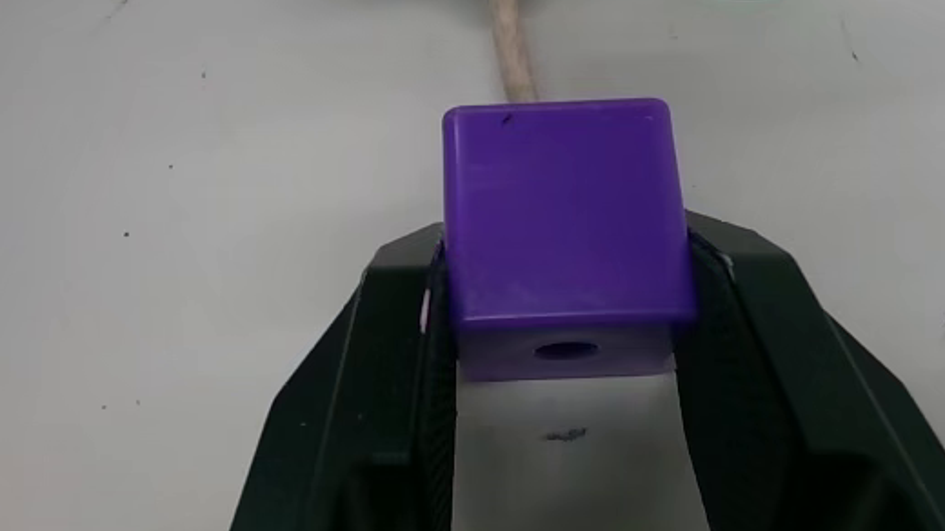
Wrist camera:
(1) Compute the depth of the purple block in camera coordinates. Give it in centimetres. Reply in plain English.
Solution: That's 8.1 cm.
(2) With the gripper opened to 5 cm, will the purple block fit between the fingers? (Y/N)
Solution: Y
